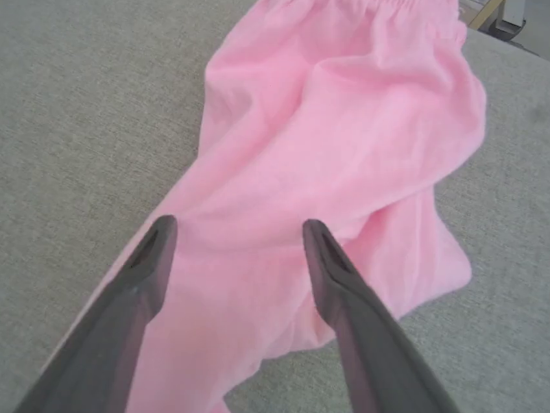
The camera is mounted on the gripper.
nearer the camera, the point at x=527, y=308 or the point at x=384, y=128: point at x=384, y=128
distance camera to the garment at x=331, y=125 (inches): 5.2
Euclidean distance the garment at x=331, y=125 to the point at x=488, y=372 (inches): 5.1
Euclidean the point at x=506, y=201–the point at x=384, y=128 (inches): 3.7
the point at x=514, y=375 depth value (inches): 6.1
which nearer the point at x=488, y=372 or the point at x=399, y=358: point at x=399, y=358
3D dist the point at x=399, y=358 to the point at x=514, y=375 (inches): 5.1
